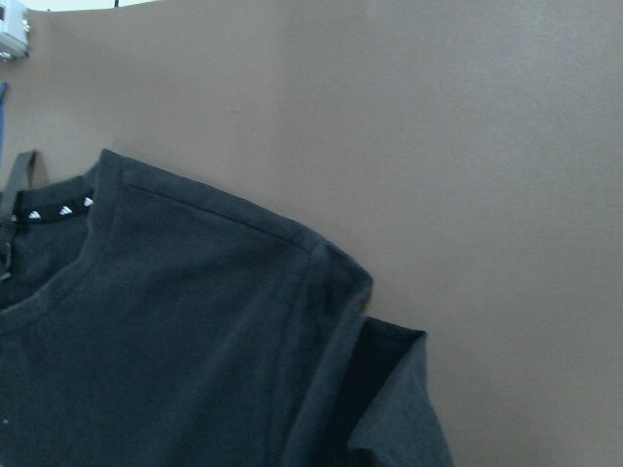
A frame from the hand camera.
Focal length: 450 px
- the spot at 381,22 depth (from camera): 24.7 cm
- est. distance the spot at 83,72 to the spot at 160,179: 10.5 cm
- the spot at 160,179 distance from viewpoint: 26.6 cm
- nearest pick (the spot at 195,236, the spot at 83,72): The spot at 195,236
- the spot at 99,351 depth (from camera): 27.0 cm
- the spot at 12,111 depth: 31.6 cm
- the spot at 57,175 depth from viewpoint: 30.0 cm
